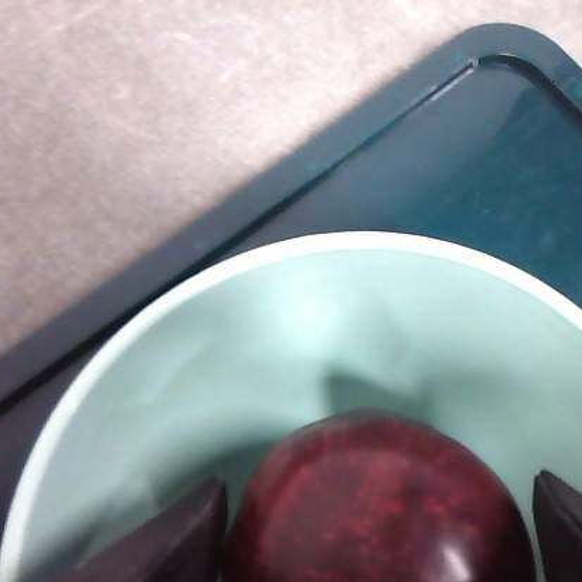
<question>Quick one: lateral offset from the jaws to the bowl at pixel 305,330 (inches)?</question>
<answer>Something like 0.7 in to the left.</answer>
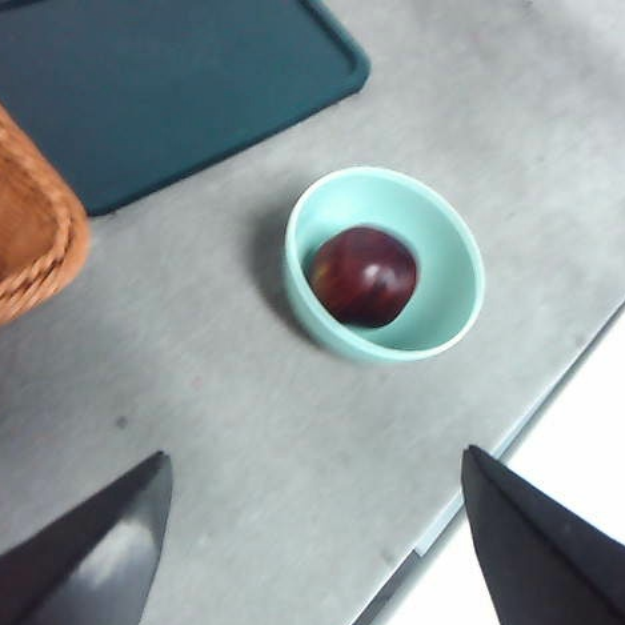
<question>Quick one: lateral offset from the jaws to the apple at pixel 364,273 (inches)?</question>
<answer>Something like 0.9 in to the right.</answer>
